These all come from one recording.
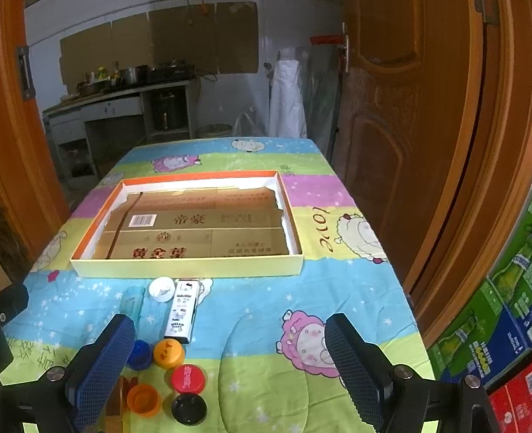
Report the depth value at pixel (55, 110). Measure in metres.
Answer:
1.46
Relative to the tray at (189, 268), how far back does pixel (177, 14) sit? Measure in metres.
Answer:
1.38
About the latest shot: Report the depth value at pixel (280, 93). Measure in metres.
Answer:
1.52
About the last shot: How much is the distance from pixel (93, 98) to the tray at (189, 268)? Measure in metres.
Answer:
1.87
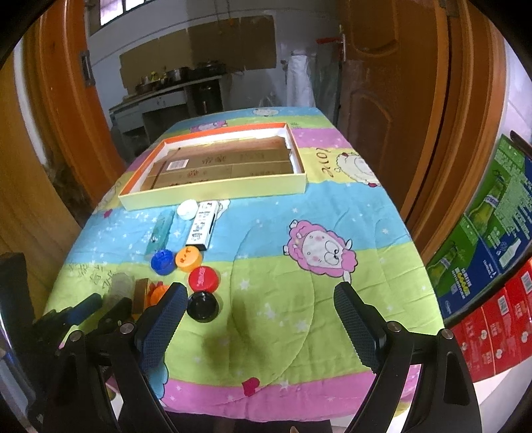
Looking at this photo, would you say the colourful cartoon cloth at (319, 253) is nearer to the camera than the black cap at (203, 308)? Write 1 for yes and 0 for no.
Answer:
0
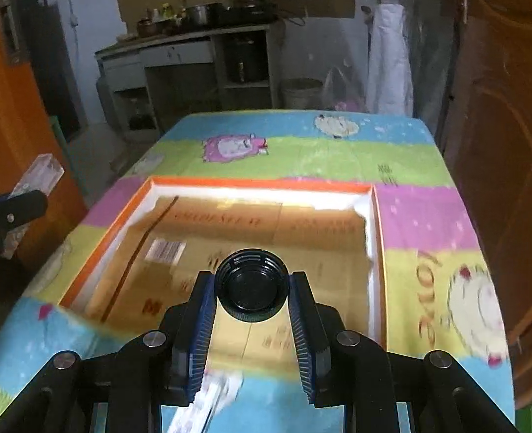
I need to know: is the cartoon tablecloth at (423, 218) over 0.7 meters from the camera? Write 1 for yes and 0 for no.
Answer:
0
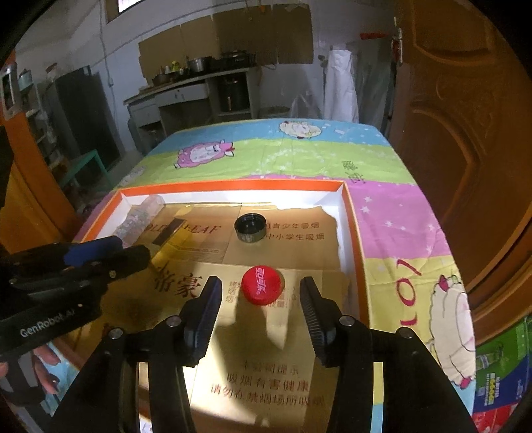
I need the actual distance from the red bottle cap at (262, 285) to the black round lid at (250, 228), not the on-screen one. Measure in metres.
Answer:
0.06
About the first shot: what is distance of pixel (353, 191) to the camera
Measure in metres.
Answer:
1.13
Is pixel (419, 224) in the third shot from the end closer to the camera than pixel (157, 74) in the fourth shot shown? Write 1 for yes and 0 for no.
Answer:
1
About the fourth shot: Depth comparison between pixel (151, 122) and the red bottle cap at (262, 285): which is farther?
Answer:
pixel (151, 122)
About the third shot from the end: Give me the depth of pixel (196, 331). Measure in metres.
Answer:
0.17
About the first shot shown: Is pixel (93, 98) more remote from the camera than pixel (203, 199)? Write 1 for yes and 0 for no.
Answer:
1
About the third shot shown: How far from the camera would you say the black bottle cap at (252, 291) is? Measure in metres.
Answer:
0.12
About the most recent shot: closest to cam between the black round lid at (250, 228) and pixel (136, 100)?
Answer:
black round lid at (250, 228)
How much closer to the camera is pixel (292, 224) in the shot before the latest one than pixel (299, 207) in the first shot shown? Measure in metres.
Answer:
0.10
